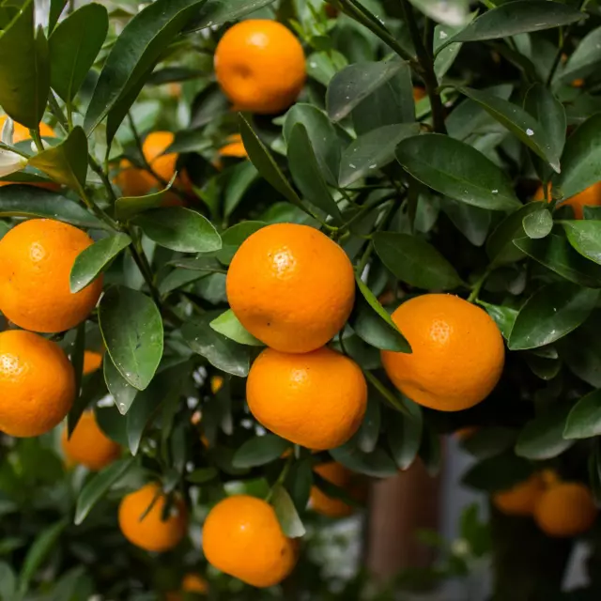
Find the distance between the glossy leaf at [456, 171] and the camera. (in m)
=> 0.504 meters.
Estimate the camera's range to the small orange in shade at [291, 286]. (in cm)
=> 46.3 centimeters.
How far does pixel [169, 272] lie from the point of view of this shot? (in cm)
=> 57.4 centimeters.
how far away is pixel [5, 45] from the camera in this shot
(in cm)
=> 43.8 centimeters.
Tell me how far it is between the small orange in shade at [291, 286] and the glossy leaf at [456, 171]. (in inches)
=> 3.9 inches.
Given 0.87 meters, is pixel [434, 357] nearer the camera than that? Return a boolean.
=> True
